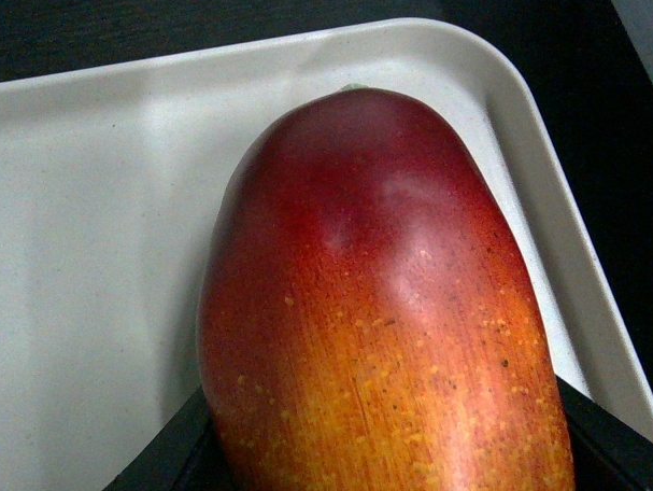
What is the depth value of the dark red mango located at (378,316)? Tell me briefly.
6.1 cm or so.
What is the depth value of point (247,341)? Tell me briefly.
6.4 cm or so.
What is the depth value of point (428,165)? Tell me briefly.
7.1 cm or so.
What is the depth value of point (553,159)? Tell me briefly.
10.6 cm or so.
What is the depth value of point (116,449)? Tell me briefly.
10.2 cm or so.
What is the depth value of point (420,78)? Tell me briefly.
12.9 cm or so.
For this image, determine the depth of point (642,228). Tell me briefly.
Approximately 12.3 cm.
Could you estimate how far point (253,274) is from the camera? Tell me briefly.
It's roughly 6.7 cm from the lens.
